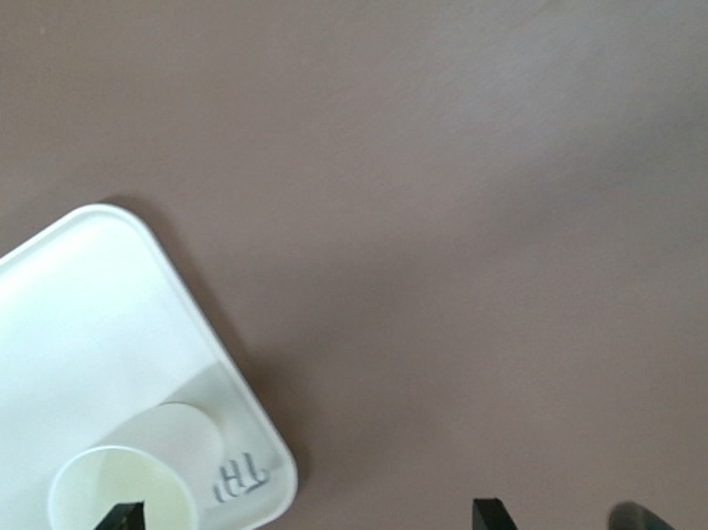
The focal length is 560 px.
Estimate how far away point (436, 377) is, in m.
0.329
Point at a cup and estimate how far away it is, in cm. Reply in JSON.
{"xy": [159, 459], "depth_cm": 27.0}
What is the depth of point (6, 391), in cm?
34.8
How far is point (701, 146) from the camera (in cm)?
29.1
